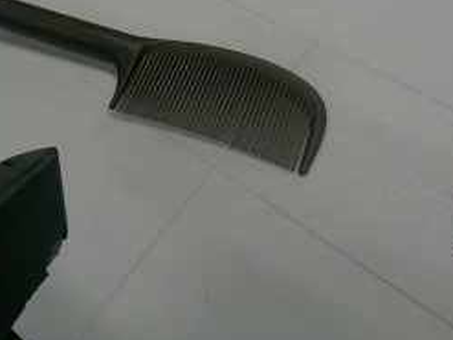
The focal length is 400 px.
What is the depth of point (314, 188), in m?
0.187
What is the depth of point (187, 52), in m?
0.214
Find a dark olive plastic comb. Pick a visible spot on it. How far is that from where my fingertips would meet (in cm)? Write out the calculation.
Where the fingertips would meet: at (254, 164), depth ≈ 11.2 cm
Dark olive plastic comb: at (202, 89), depth ≈ 20.9 cm
Forward = object depth − fingertip depth = 20.9 − 11.2 = 9.7 cm
Right of the fingertips ≈ -1.9 cm
Down from the fingertips ≈ -3.4 cm
Total distance = √(forward² + right² + down²) = √(9.7² + (-1.9)² + (-3.4)²) = 10.5 cm
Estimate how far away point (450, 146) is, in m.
0.190
